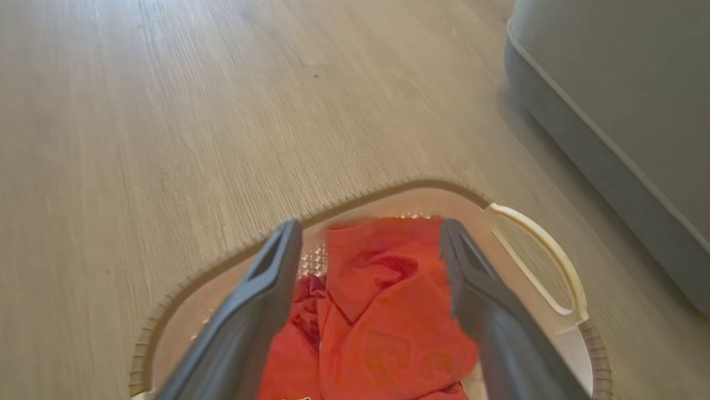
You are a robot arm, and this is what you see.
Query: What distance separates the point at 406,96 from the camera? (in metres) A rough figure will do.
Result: 0.61 m
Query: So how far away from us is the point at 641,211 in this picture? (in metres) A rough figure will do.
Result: 0.42 m
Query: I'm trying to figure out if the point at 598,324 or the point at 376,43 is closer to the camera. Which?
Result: the point at 598,324
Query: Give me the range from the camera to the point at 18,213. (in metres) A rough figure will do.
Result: 0.42 m
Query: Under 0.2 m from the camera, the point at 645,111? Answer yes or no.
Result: no
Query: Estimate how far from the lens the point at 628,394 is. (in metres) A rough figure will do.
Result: 0.38 m
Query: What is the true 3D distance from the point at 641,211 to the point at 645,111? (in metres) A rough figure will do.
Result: 0.13 m
